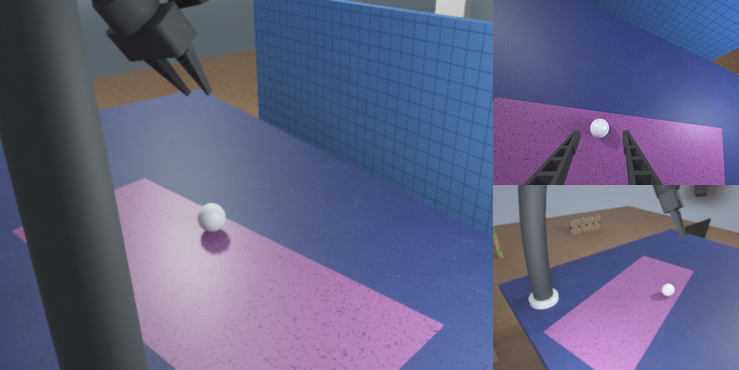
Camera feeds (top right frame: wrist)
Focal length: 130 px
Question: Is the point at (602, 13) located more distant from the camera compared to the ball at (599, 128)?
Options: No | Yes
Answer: Yes

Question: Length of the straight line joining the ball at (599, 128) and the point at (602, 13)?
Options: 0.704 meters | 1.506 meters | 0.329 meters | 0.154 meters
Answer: 0.329 meters

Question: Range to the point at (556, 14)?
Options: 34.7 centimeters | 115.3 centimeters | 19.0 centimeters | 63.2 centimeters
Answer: 34.7 centimeters

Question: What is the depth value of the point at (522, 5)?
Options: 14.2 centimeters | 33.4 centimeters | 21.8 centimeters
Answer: 33.4 centimeters

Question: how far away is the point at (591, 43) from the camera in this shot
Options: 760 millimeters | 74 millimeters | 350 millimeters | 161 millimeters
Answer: 350 millimeters

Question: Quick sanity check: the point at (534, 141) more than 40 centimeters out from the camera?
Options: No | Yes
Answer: No

